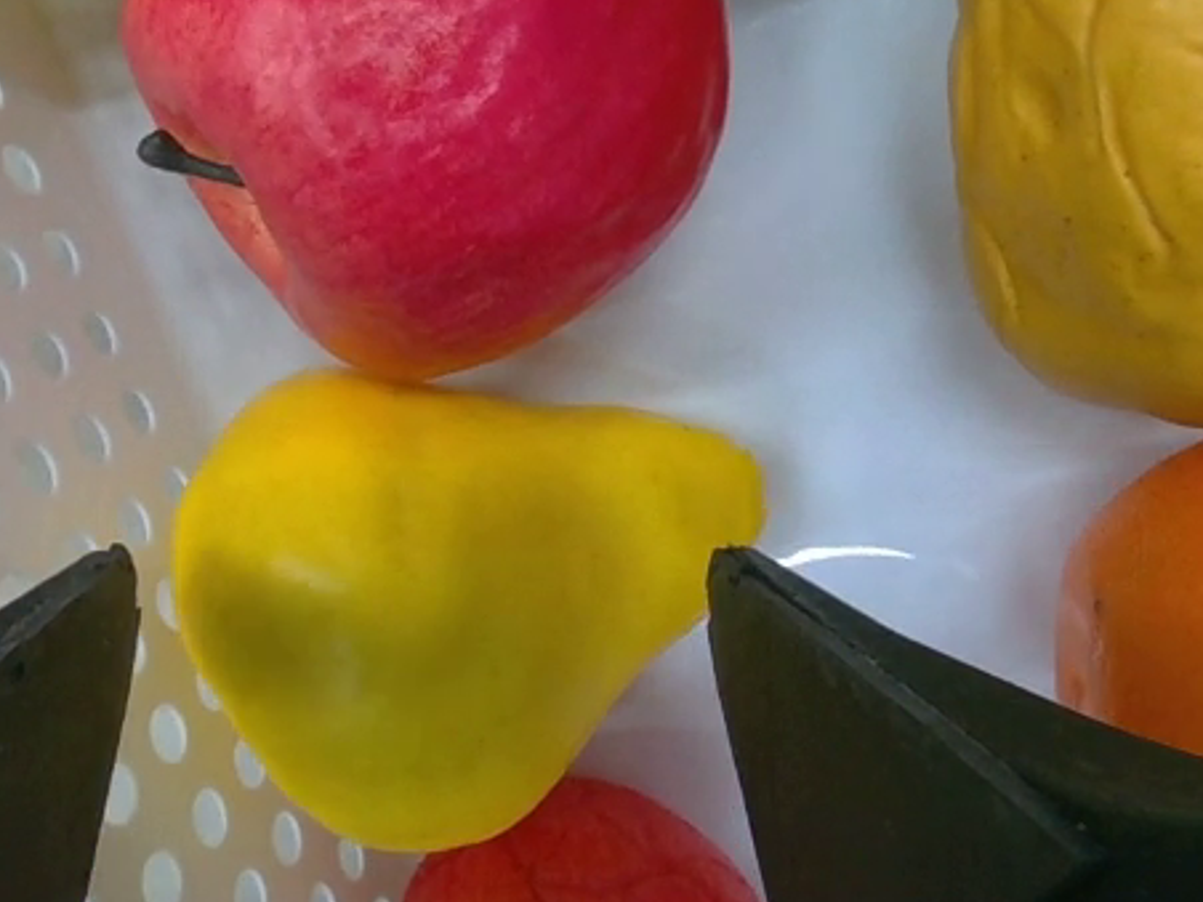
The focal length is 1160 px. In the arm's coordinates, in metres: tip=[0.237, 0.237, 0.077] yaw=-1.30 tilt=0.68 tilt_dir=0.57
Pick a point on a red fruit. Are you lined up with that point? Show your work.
Red fruit: at (427, 14)
Going straight down, the gripper lands at: (421, 600)
Offset right in the picture ≈ 0.005 m
Offset up in the picture ≈ 0.069 m
Picture right, in the arm's axes = (cos(yaw), sin(yaw)) = (cos(-1.30), sin(-1.30)) = (0.267, -0.964)
Picture up, in the arm's axes = (-sin(yaw), cos(yaw)) = (0.964, 0.267)
Move = offset right * picture right + offset up * picture up = 0.005 * (0.267, -0.964) + 0.069 * (0.964, 0.267) = (0.068, 0.014) m
New position = tip + move = (0.237, 0.237) + (0.068, 0.014) = (0.305, 0.251) m
Length of the move = sqrt(0.068^2 + 0.014^2) = 0.069 m
Lined up (within 0.02 m)? 0.069 >= 0.02, so no
